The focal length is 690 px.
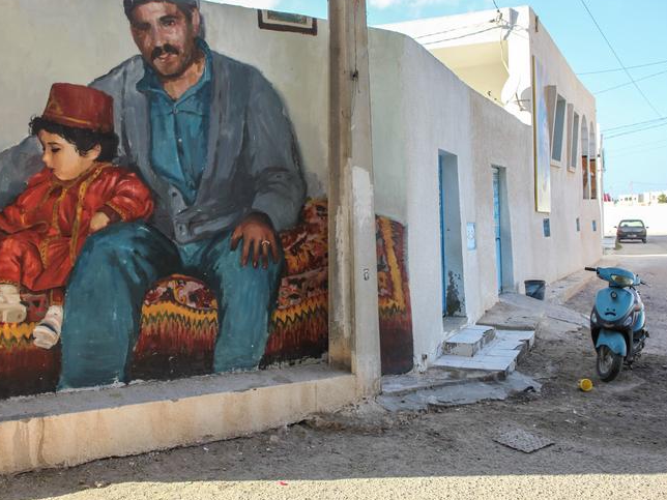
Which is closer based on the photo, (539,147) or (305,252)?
(305,252)

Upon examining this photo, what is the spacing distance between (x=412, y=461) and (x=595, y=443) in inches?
54.1

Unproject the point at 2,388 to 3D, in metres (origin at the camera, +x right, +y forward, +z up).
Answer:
(-2.15, 4.39, -0.90)

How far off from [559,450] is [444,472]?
3.12 feet

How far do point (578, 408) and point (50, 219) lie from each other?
442 cm

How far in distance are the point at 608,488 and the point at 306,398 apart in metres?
2.12

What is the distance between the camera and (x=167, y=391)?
477cm

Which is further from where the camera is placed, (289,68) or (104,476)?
(289,68)

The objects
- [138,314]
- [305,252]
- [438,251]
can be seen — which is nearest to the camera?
[138,314]

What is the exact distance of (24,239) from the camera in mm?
4468

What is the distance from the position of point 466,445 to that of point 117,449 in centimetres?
235

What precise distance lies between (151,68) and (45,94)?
819mm

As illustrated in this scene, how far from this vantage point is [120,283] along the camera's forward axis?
15.9 feet

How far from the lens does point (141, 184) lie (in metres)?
4.96

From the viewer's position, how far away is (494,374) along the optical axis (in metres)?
6.43

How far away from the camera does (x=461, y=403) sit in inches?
230

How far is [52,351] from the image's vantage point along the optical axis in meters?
4.59

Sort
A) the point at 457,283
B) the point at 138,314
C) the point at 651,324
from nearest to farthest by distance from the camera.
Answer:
the point at 138,314
the point at 457,283
the point at 651,324

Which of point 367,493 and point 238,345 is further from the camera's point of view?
point 238,345

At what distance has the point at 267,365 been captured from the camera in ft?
18.3

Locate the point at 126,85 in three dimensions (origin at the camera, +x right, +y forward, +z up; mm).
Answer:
(-1485, 4903, 1184)

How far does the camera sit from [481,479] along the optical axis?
4.22 metres

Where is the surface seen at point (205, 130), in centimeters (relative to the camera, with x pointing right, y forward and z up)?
(-99, 531, 92)
